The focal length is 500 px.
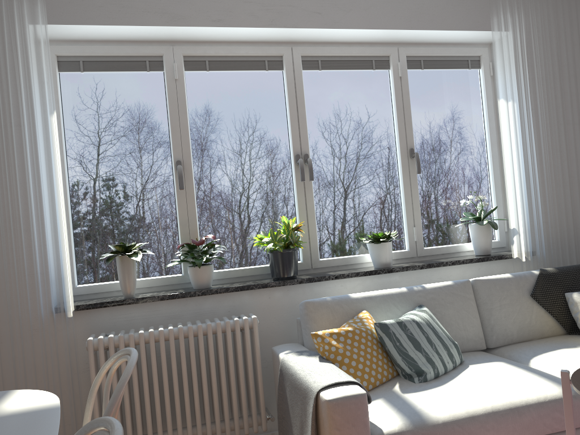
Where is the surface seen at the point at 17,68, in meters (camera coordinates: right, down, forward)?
(-1.40, -0.82, 2.59)

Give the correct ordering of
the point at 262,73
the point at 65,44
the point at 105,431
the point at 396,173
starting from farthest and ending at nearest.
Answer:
1. the point at 396,173
2. the point at 262,73
3. the point at 65,44
4. the point at 105,431

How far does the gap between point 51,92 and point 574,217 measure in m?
3.35

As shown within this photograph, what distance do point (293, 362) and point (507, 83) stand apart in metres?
2.33

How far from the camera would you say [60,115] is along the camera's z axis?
2.91 meters

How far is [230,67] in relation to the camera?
3.18 m

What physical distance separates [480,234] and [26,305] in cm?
278

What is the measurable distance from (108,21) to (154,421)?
2.23m

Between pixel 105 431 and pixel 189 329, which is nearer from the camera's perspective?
pixel 105 431

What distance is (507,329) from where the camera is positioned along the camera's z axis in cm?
288

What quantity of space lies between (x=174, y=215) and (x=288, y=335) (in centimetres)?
100

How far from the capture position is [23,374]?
8.40 ft

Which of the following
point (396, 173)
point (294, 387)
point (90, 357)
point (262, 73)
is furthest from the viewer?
point (396, 173)

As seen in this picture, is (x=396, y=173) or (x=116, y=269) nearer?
(x=116, y=269)

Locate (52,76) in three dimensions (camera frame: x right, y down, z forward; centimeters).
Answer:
(-137, -87, 290)

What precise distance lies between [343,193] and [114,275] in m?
1.54

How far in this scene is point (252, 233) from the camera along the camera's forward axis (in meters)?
3.21

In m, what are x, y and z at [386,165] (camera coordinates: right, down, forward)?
(0.66, -0.42, 3.45)

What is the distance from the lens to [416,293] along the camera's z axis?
2.83 meters

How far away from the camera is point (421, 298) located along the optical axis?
2.82 meters

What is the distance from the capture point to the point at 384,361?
2.44 m

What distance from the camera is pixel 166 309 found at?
9.22 feet

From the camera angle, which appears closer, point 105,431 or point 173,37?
point 105,431
